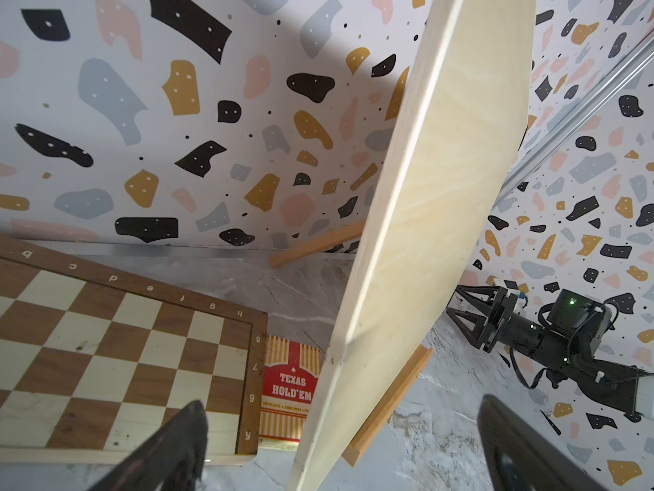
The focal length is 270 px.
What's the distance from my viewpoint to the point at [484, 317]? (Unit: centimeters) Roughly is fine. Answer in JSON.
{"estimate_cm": 51}
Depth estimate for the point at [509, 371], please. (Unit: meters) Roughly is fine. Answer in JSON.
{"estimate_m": 0.56}
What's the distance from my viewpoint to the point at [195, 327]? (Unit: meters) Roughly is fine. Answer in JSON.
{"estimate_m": 0.24}
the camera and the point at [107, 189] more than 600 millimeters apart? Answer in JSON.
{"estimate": false}
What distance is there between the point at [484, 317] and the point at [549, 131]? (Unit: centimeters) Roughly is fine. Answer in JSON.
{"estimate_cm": 41}
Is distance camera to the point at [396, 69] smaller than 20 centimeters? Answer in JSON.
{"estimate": false}
